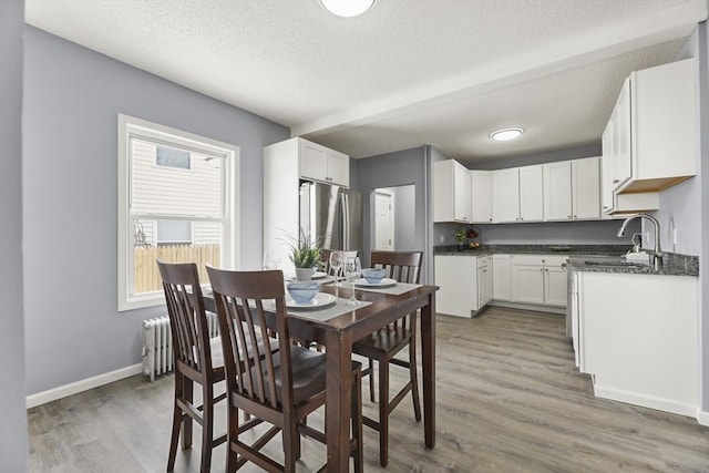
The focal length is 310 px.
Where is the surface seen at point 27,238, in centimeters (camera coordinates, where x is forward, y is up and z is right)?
(206, -1, -217)

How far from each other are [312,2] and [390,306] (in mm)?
1894

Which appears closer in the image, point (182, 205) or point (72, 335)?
point (72, 335)

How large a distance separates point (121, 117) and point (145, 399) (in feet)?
7.07

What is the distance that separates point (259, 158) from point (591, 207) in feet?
15.0

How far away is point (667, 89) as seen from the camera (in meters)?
2.03

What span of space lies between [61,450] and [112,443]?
24cm

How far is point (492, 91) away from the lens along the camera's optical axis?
286 centimetres

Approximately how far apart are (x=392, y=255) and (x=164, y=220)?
2116 millimetres

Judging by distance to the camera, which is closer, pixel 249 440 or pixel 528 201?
pixel 249 440

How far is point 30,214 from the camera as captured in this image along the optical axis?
2.07 metres

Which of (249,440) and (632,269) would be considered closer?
(249,440)

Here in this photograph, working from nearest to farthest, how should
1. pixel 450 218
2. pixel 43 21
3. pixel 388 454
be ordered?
pixel 388 454 < pixel 43 21 < pixel 450 218

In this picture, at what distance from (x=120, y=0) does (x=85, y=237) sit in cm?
161

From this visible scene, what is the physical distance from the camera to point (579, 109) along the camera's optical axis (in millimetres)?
3322

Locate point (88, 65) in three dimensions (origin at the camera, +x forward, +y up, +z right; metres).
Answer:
(2.33, 1.28, -2.00)

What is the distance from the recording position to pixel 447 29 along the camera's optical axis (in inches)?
85.7

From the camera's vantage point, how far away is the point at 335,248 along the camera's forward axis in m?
3.94

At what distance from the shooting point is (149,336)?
252 cm

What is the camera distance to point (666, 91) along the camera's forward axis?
2029mm

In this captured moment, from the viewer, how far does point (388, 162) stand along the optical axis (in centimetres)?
507

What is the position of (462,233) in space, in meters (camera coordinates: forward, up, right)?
(5.37, 0.06, 1.87)

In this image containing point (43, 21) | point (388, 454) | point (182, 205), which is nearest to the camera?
point (388, 454)
